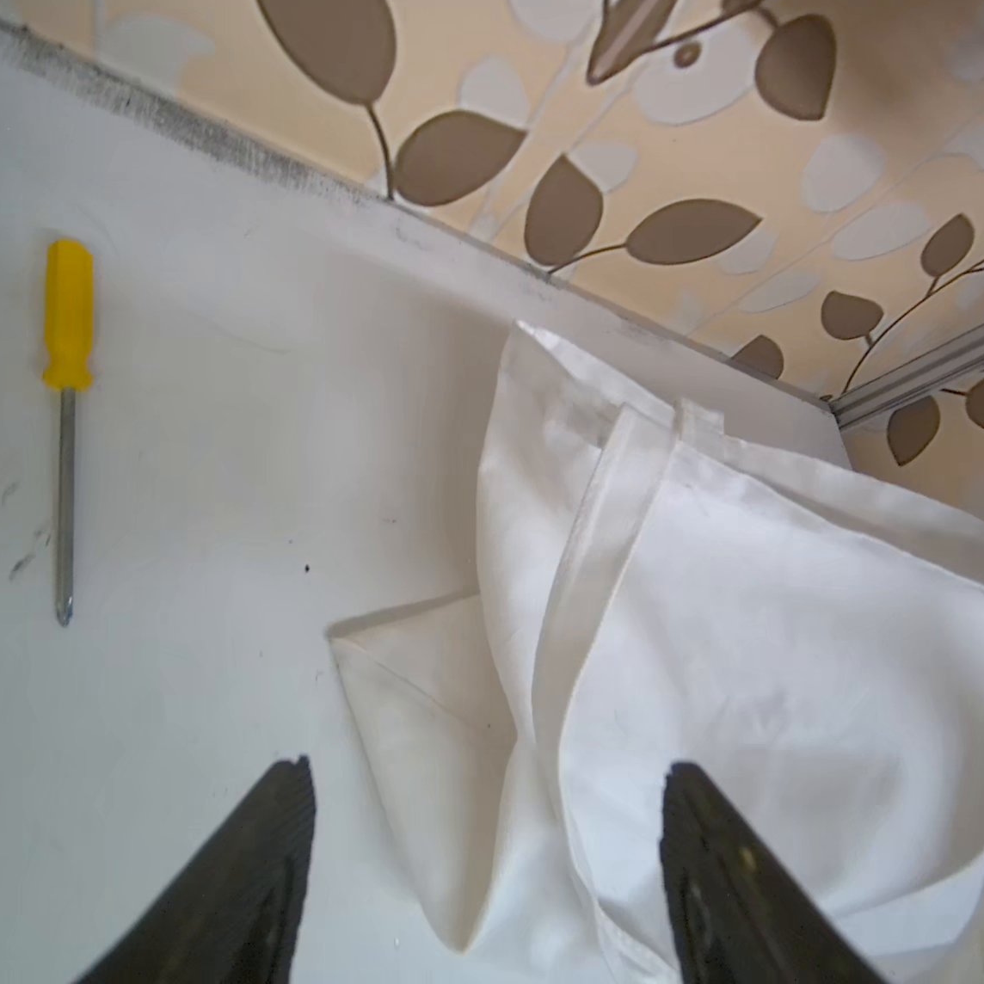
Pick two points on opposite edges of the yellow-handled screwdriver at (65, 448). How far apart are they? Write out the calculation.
Actual size ~ 16.1 cm
Edge pixels: (61, 624), (71, 240)
Size in pixels = sqrt((71 - 61)**2 + (624 - 240)**2) = 384 px
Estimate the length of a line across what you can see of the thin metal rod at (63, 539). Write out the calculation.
Actual size ~ 9.5 cm
Edge pixels: (62, 626), (67, 389)
Size in pixels = sqrt((67 - 62)**2 + (626 - 389)**2) = 237 px
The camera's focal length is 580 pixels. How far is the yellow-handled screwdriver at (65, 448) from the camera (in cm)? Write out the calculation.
Depth = focal length * actual size / size in pixels = 580 * 16.1 / 384 = 24.3 cm
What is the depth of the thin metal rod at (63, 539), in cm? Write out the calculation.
Depth = focal length * actual size / size in pixels = 580 * 9.5 / 237 = 23.2 cm
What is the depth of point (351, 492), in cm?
31.7
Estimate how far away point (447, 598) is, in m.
0.325
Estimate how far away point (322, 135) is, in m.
0.399
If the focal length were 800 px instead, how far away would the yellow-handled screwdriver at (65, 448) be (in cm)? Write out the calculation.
Depth = focal length * actual size / size in pixels = 800 * 16.1 / 384 = 33.5 cm
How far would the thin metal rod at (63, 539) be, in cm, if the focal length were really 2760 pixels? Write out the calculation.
Depth = focal length * actual size / size in pixels = 2760 * 9.5 / 237 = 110.6 cm
